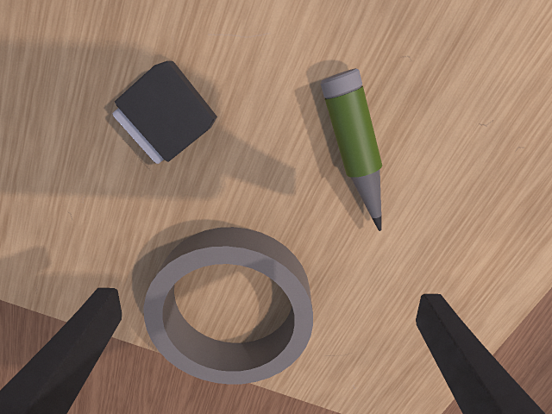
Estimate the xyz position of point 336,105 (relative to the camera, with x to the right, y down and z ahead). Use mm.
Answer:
(28, -47, 163)

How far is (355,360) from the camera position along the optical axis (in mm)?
241

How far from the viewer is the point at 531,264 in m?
0.212

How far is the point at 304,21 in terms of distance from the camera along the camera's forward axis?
165 mm

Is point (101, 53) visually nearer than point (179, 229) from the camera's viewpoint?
Yes

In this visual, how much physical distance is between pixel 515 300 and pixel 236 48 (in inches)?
8.84

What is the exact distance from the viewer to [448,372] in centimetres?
10.1

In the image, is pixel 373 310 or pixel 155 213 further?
pixel 373 310

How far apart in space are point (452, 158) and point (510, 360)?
0.511 ft

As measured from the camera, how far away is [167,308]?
8.26 inches

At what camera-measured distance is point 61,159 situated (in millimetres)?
191

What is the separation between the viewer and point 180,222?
0.670 feet

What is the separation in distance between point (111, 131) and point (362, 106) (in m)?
0.130

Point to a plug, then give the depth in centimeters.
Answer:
[164, 112], 16.9 centimeters

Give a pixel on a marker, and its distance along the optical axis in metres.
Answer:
[355,136], 0.166 metres

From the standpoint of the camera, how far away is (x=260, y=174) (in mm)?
193

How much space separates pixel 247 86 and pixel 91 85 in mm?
79

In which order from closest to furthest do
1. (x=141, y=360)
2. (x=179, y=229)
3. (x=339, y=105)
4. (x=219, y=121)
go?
(x=339, y=105) → (x=219, y=121) → (x=179, y=229) → (x=141, y=360)

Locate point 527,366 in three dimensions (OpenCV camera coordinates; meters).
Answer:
(0.174, 0.111, 0.242)
